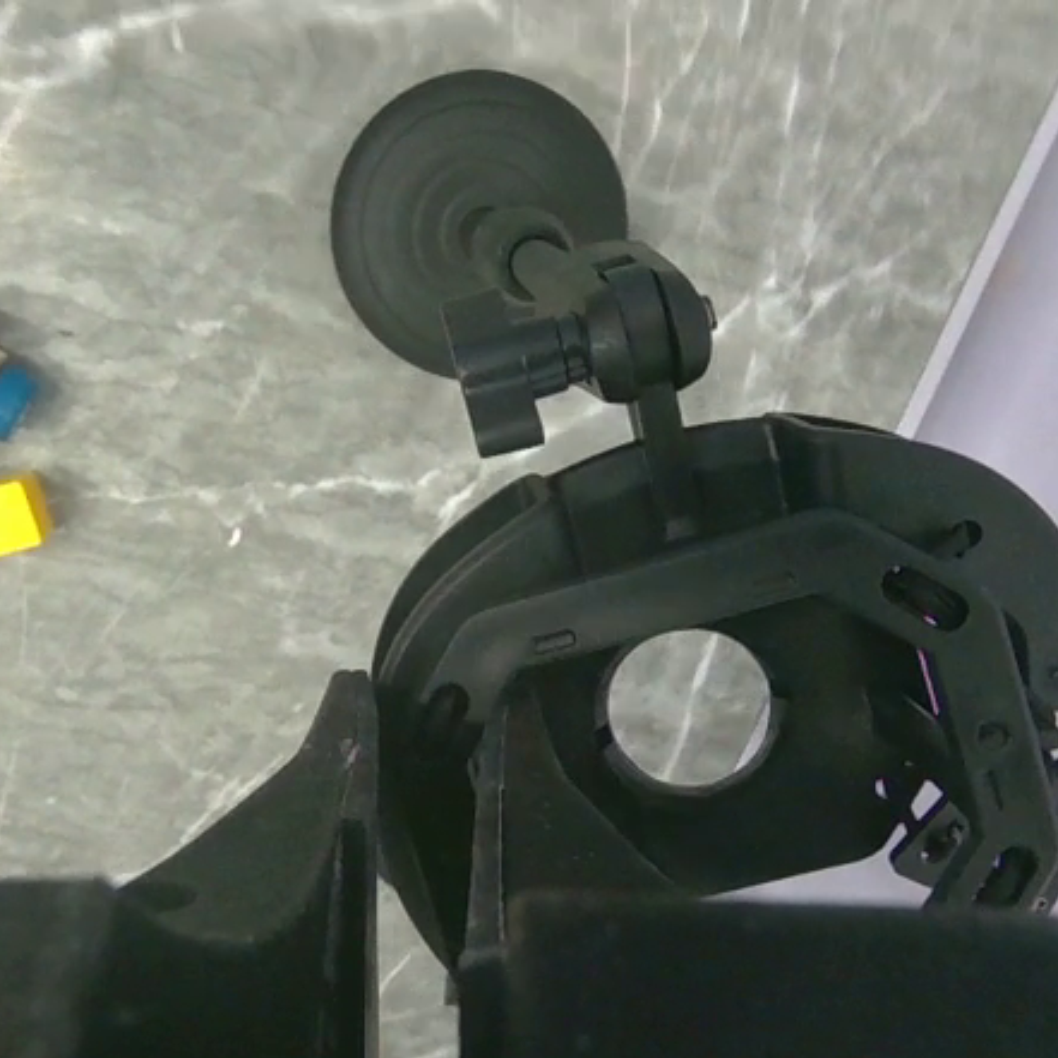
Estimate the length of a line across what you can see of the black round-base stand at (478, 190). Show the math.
Real size ≈ 11.3 cm
Edges: (349, 298), (576, 110)
Apparent size = √((576 - 349)² + (298 - 110)²) = 295 px
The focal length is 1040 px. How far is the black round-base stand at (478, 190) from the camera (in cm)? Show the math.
Distance from the camera = focal length · real size / apparent size = 1040 · 11.3 / 295 = 39.8 cm
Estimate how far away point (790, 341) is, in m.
0.46
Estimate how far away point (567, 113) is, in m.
0.40
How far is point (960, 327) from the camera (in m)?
0.48
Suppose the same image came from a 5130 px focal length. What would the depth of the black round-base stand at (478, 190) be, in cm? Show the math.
Distance from the camera = focal length · real size / apparent size = 5130 · 11.3 / 295 = 196.5 cm
